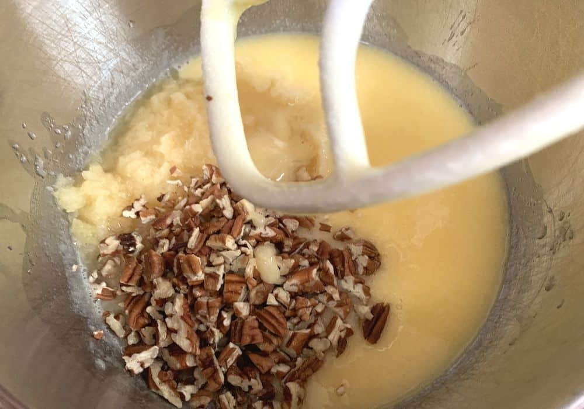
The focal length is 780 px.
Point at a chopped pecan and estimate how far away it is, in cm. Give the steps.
Pixel: (211, 368)
Opposite edges: (204, 347), (218, 390)
Span in pixels = sqrt((218 - 204)^2 + (390 - 347)^2) = 45 px
Real span ≈ 1.5 cm
Depth = focal length * real span / span in pixels = 780 * 1.5 / 45 = 26.0 cm
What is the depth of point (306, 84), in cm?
32.1
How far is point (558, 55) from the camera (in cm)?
28.4
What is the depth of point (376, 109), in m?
0.313
